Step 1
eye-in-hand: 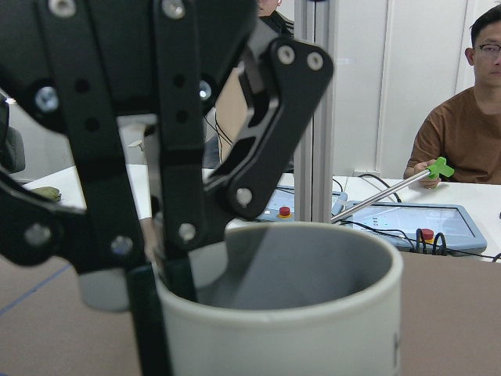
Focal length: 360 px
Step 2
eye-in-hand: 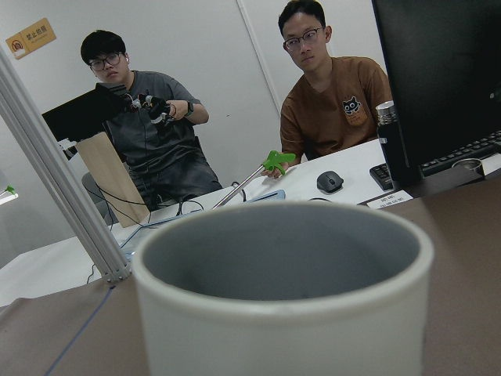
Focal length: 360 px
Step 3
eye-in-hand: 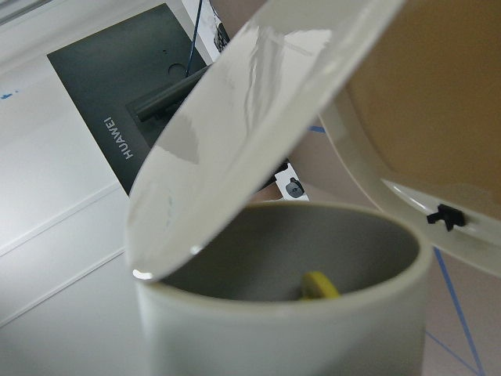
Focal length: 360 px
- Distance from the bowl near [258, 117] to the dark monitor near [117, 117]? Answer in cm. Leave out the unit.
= 82
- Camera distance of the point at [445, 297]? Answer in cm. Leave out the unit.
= 49
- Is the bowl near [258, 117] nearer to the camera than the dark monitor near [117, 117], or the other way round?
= bowl
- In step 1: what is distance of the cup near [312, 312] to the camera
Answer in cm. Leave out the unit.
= 9
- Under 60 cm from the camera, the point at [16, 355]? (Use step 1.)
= Yes.
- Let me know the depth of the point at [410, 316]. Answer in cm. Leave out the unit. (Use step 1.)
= 47
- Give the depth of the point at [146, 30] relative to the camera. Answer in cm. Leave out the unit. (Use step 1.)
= 9
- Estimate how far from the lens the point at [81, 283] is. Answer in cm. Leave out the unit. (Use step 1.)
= 10
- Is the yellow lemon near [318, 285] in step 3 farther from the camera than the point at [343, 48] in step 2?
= No.
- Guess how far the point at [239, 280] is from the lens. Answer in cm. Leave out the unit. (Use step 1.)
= 15
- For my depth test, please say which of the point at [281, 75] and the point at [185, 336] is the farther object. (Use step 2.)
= point at [281, 75]
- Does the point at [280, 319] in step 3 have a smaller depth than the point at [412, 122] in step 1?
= Yes.
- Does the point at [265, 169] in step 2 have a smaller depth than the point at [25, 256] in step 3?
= Yes.
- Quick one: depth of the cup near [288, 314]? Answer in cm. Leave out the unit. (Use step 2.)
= 8
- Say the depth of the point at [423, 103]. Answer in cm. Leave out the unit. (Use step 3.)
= 18
